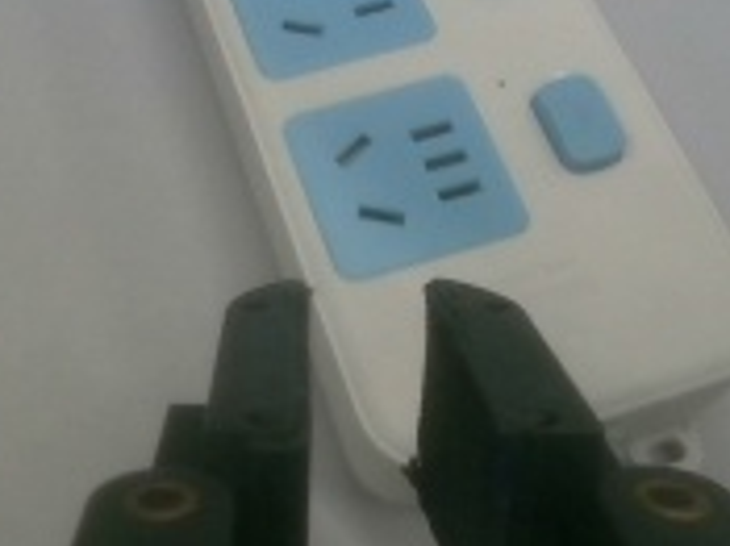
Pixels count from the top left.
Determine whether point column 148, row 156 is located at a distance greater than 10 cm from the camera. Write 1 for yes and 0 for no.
1

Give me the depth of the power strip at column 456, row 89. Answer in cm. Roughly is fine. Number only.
17

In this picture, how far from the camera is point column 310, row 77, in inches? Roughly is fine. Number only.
6

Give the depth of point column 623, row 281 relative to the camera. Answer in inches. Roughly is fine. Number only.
6

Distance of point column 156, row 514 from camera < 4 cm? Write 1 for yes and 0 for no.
0

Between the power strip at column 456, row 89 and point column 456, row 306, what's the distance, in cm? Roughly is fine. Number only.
8

